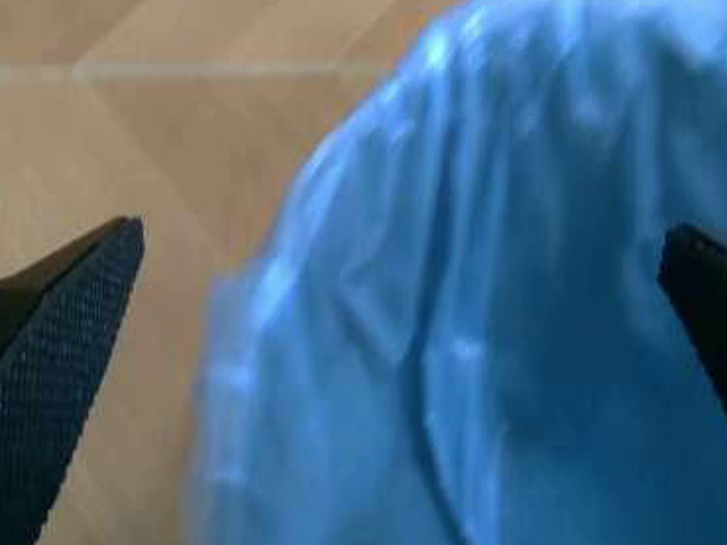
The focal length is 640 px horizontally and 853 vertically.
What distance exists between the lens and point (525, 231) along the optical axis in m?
0.28

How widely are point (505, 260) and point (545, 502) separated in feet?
0.41

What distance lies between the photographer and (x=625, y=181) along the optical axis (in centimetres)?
24.8

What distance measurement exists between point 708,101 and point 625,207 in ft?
0.16

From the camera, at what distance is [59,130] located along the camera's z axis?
0.48 m

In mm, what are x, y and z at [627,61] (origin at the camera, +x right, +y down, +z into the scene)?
(92, -55, 219)

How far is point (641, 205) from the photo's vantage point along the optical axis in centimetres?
25.1

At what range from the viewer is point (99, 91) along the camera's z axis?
19.28 inches

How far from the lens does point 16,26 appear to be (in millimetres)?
508

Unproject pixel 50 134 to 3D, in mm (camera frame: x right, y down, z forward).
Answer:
(-240, -79, 475)

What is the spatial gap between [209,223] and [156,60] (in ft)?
0.41

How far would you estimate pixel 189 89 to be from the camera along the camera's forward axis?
49.2 centimetres

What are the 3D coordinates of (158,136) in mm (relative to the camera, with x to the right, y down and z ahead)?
(-157, -78, 477)

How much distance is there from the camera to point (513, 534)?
357 millimetres

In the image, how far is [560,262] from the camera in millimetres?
285
